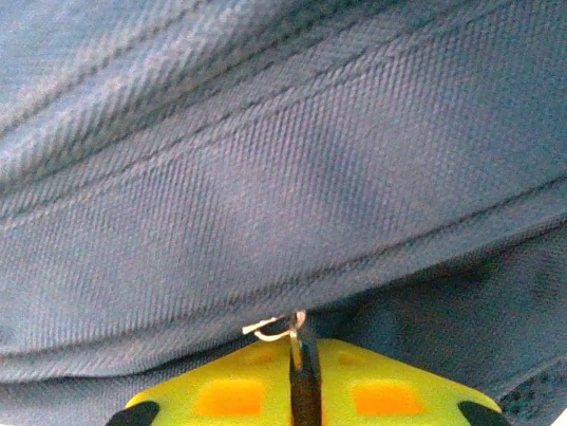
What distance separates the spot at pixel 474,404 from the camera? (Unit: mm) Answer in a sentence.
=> It's roughly 62 millimetres from the lens.
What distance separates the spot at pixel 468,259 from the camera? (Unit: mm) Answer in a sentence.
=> It's roughly 87 millimetres from the lens.
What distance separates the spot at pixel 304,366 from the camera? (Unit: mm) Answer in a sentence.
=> It's roughly 79 millimetres from the lens.
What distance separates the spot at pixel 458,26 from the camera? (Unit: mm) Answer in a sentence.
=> It's roughly 70 millimetres from the lens.
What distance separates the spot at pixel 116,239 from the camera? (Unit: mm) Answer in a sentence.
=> It's roughly 77 millimetres from the lens.
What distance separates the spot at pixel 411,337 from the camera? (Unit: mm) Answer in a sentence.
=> It's roughly 94 millimetres from the lens.
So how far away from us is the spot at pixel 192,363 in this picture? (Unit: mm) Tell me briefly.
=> About 89 millimetres.
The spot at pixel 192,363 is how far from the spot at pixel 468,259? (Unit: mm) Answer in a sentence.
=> It's about 63 millimetres.
